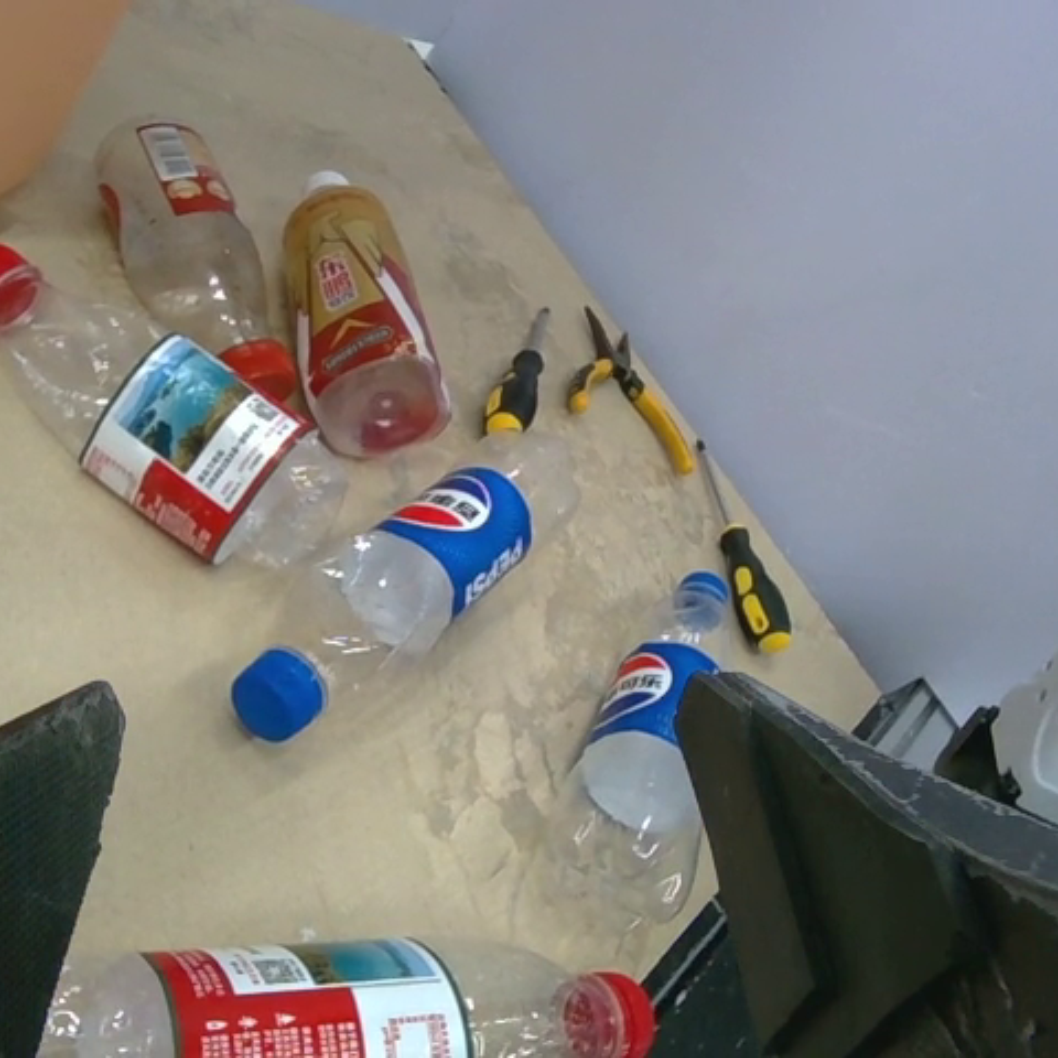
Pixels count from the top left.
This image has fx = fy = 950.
- Is the Pepsi bottle at (x=380, y=596) small enough across to fit a 0.041 metres opening?
- no
- For a two-finger grasp, how wide is the cap at (x=276, y=684)? Answer in meters.
- approx. 0.033 metres
- Which is closer to the camera if you compare the yellow-and-black screwdriver at (x=761, y=611) and the Pepsi bottle at (x=380, y=596)?
- the Pepsi bottle
